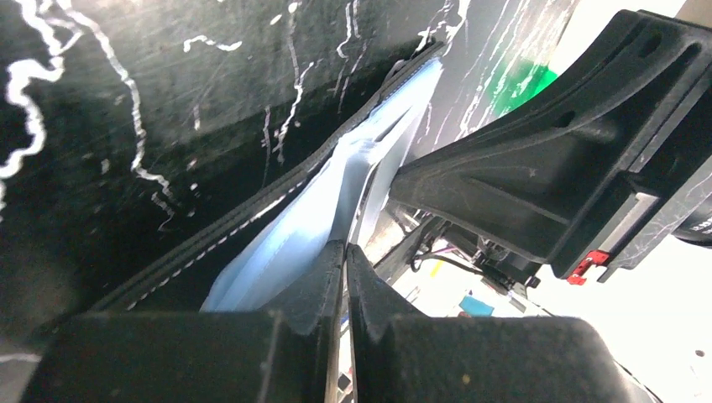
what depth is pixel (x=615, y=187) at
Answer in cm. about 13.7 cm
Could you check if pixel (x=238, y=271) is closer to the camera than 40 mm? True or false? false
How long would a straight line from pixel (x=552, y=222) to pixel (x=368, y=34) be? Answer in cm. about 11.5 cm
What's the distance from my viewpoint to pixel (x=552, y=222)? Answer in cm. about 16.1 cm
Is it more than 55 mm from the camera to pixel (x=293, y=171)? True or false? true
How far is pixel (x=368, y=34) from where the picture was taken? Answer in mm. about 114 mm
